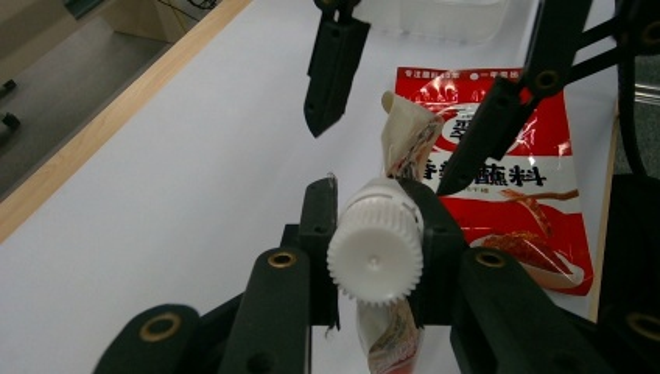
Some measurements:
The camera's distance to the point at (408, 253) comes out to 0.075 metres.
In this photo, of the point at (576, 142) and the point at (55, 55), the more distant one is the point at (55, 55).
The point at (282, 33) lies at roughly 0.470 metres from the camera.
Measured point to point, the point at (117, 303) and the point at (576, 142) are 0.425 metres apart.
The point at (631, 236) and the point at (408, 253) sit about 0.317 metres from each other.
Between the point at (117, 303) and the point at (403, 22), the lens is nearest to the point at (117, 303).
